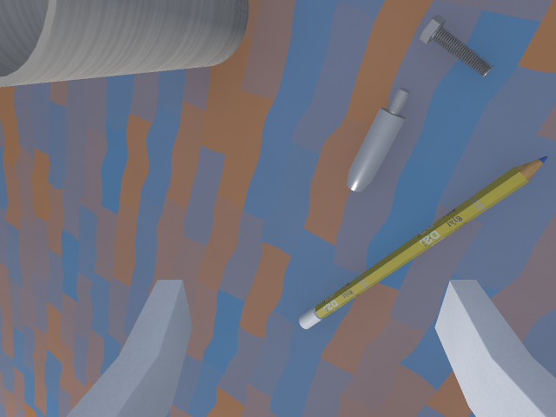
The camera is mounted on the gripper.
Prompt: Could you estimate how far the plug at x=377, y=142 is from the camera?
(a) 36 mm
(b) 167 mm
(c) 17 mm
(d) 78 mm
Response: (b)

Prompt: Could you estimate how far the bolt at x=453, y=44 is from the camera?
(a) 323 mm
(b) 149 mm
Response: (b)

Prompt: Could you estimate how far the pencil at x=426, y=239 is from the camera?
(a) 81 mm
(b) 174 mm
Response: (b)

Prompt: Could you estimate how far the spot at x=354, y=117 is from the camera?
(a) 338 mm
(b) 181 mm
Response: (b)

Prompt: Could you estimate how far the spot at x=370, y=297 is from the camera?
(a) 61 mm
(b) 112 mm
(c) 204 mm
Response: (c)

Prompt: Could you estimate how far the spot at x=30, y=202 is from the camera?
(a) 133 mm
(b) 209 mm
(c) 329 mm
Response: (c)

